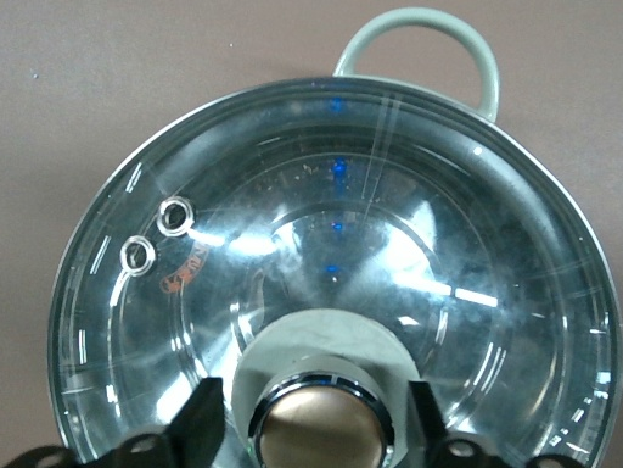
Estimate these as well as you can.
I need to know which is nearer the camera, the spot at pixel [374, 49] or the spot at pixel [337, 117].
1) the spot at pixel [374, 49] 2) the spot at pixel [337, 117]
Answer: 2
